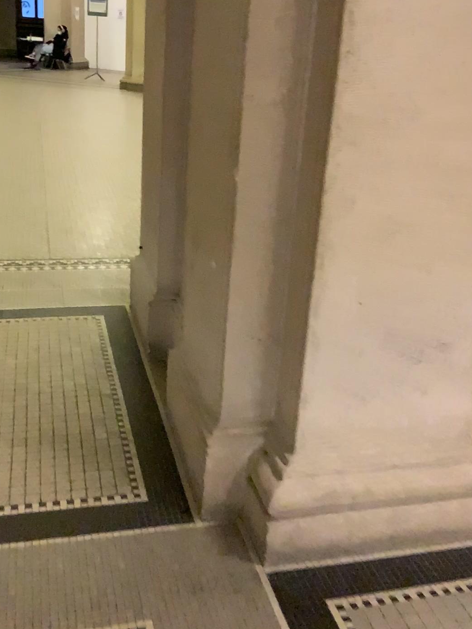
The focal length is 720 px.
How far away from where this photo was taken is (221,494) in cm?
215

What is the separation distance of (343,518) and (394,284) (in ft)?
2.17

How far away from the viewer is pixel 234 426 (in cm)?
209

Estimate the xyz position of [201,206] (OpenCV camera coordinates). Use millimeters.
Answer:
(-106, -329, 2177)

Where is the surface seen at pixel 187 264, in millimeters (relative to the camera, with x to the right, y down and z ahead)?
(-158, -165, 2351)

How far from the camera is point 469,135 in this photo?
176cm

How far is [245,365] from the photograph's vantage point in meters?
2.04

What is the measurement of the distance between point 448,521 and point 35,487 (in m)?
1.23

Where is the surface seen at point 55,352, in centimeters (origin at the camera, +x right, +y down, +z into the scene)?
(-77, 16, 310)

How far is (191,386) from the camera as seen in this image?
2358mm

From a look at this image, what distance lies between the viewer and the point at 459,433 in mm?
2102

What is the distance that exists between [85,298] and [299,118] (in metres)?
2.14

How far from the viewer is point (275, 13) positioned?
1.69 m

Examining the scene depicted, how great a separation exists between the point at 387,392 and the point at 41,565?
102 cm

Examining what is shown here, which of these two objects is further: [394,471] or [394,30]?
[394,471]

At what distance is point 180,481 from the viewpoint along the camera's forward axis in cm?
233

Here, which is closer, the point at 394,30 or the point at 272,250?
the point at 394,30

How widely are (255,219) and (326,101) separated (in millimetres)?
368

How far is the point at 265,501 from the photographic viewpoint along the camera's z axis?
2.01m

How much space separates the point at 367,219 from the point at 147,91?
1651 millimetres
